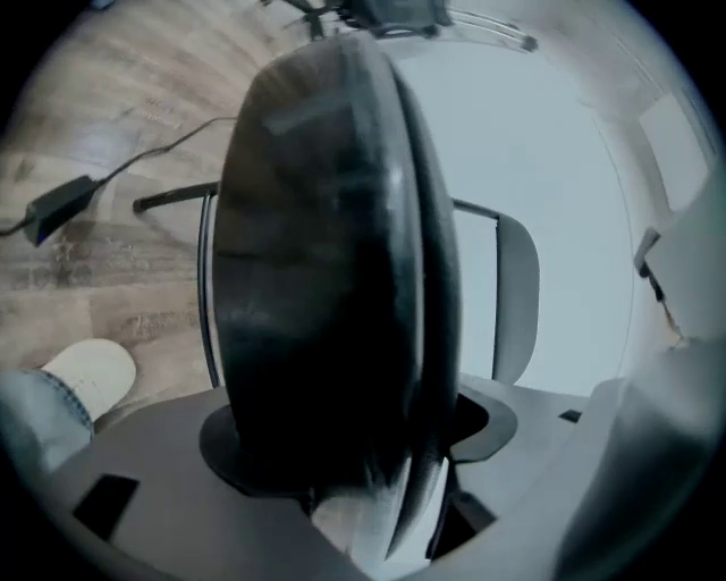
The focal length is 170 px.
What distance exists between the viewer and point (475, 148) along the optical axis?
2.164 ft

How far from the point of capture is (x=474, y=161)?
0.676 metres

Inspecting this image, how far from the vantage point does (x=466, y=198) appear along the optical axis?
71.7 cm

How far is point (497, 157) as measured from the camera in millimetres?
633

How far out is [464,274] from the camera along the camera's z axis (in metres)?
0.764

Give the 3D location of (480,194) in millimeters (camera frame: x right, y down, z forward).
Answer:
(589, -472, 695)

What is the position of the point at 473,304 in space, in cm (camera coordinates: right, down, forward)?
(55.3, 8.0, 76.6)

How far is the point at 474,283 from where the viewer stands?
0.755m

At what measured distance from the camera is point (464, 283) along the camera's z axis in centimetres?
76.8

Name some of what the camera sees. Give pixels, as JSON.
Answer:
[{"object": "seat", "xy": [318, 262]}, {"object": "backrest", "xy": [516, 296]}]

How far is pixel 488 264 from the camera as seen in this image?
727mm

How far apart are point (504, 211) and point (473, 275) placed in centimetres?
36.8
